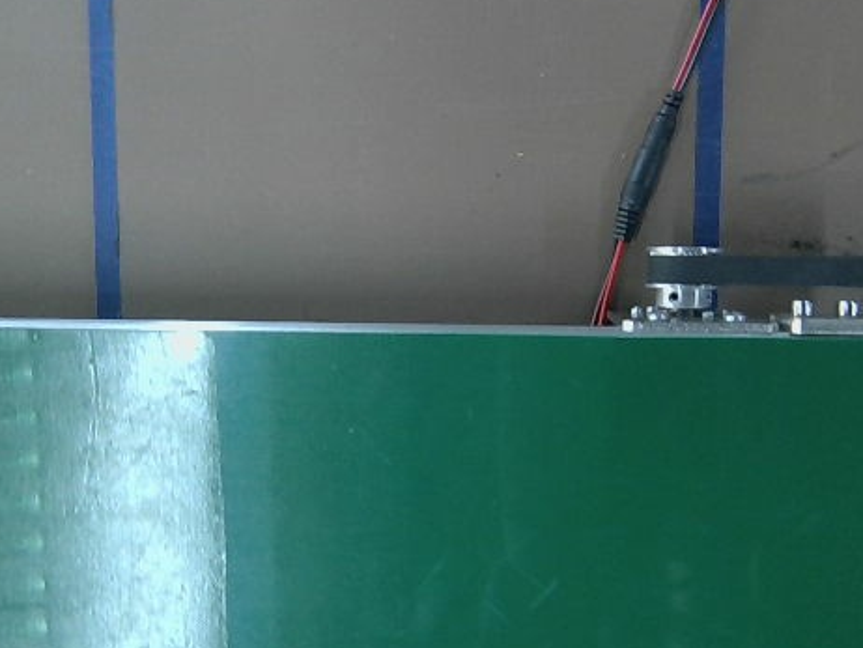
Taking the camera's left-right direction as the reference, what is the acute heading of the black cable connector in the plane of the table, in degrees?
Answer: 70°.
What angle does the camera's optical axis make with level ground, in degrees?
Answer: 84°.
